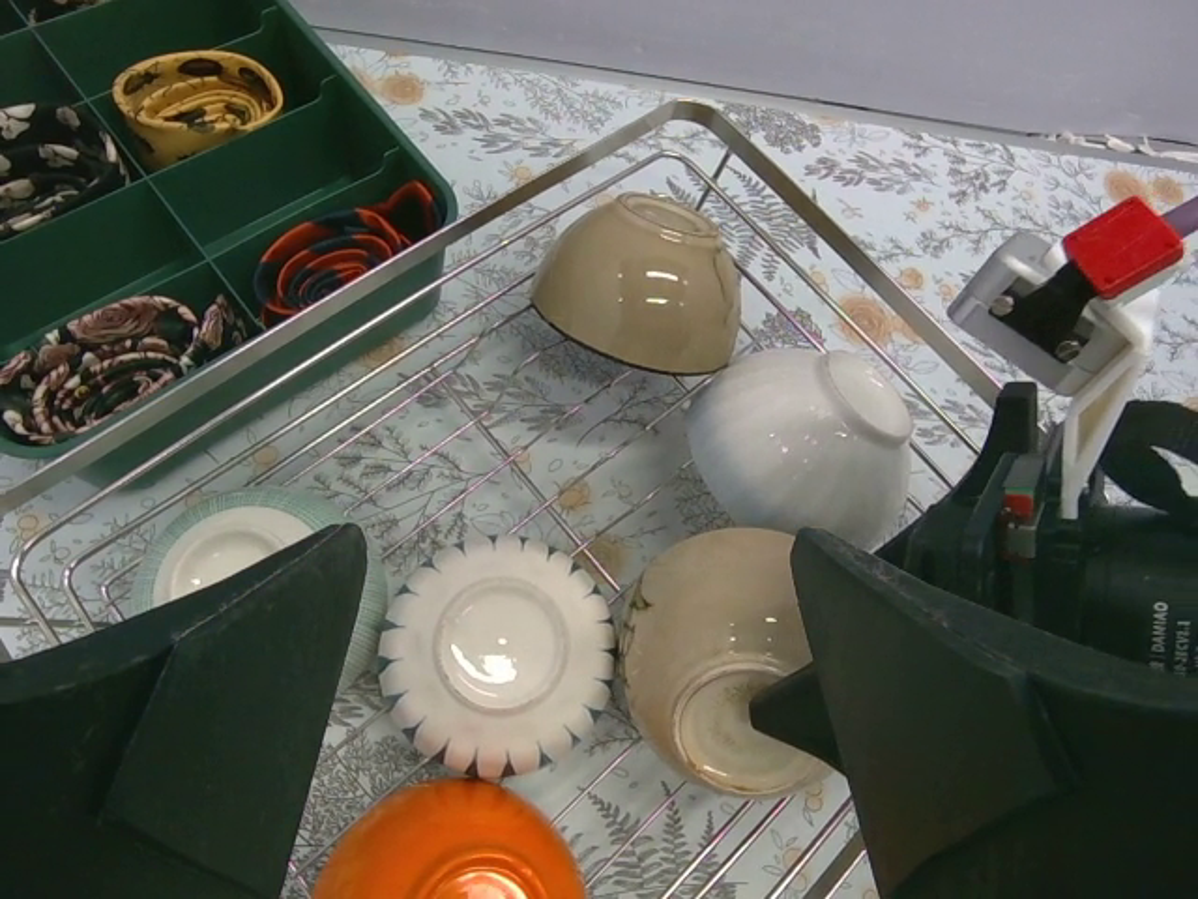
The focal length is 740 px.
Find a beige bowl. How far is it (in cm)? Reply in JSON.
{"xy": [639, 281], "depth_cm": 34.1}
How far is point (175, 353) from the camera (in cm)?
35.5
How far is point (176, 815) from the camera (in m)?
0.083
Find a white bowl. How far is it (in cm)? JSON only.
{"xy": [496, 647], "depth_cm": 30.5}
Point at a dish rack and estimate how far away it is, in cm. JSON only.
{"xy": [480, 422], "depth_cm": 39.5}
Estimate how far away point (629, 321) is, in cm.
34.2
